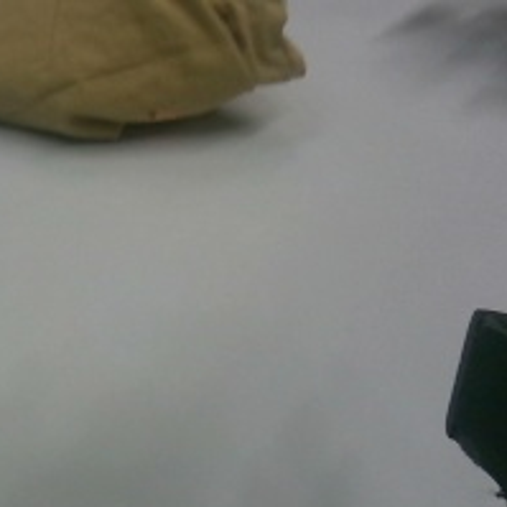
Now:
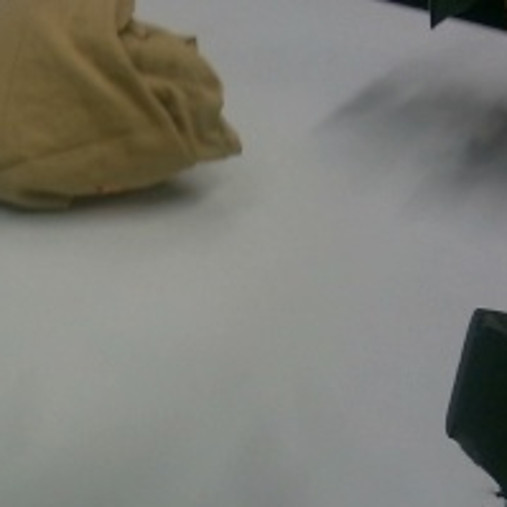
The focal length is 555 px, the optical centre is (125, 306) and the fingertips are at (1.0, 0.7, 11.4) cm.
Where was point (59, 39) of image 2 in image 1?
out of view
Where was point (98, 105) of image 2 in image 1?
[152, 22]
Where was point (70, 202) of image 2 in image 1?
[121, 131]
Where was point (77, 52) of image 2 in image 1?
out of view
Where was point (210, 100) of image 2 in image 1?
[272, 14]
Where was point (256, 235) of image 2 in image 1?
[318, 162]
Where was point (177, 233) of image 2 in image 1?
[233, 165]
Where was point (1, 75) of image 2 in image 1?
out of view
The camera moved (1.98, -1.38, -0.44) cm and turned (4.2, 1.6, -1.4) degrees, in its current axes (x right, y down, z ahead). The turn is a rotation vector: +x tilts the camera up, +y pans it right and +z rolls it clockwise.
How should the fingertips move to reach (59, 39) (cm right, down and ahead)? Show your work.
Same point in image 1: out of view, so can't triangulate
Estimated depth ≈ 25.5 cm
Right of the camera = (x − centre x) × depth ÷ focal length = (59 − 125) × 25.5 ÷ 555 = -3.0 cm
Down from the camera = (y − centre y) × depth ÷ focal length = (39 − 306) × 25.5 ÷ 555 = -12.3 cm
Offset = (right, down, depth) − fingertips = (-3.0, -12.3, 25.5) − (1.0, 0.7, 11.4) = (-4.0, -13.0, 14.1) cm
Between the fingers? no
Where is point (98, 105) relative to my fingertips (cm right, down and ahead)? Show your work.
Same point in image 1: (152, 22)
Lens distortion: small
Without the rotation = (152, 22) rotated by (-4.2, -1.6, 1.4) degrees = (142, 72)
Shift in x = 142 − 98 = 44 px
Pixels from centre = 142 − 125 = 17 px
Depth = (focal length × move right − pixels from centre × move ahead) ÷ shift = (555 × 1.98 − 17 × (-0.44)) ÷ 44 = (1098.9 − (-7.48)) ÷ 44 = 1106.38 ÷ 44 = 25.1 cm
Right of the camera = (x − centre x) × depth ÷ focal length = (98 − 125) × 25.1 ÷ 555 = -1.2 cm
Down from the camera = (y − centre y) × depth ÷ focal length = (105 − 306) × 25.1 ÷ 555 = -9.1 cm
Offset = (right, down, depth) − fingertips = (-1.2, -9.1, 25.1) − (1.0, 0.7, 11.4) = (-2.2, -9.8, 13.7) cm
Between the fingers? no
